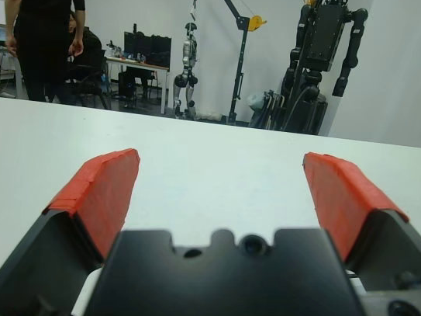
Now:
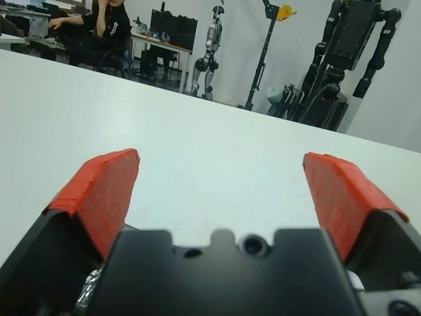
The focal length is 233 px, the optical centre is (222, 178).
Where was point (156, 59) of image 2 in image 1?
[133, 79]
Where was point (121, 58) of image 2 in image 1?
[98, 83]
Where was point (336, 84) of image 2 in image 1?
[314, 86]
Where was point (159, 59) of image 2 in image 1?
[137, 79]
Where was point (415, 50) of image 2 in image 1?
[383, 45]
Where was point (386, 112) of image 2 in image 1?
[364, 107]
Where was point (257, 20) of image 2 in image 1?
[229, 33]
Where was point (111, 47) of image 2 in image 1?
[87, 73]
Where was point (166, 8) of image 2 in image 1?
[138, 29]
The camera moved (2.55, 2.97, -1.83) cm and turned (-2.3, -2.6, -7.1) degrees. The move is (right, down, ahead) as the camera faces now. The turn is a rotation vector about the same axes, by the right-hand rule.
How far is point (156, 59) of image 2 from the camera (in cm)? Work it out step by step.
In image 1: (133, 79)
Lens distortion: small
Without the rotation = (133, 79) rotated by (2.3, 2.6, 7.1) degrees = (157, 60)
Shift in x = 157 - 156 = 1 px, too small to triangulate
Depth ≈ 322.7 cm
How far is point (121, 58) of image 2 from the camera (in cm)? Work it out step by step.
In image 1: (98, 83)
Lens distortion: small
Without the rotation = (98, 83) rotated by (2.3, 2.6, 7.1) degrees = (122, 60)
Shift in y = 60 - 58 = 2 px, too small to triangulate
Depth ≈ 256.2 cm
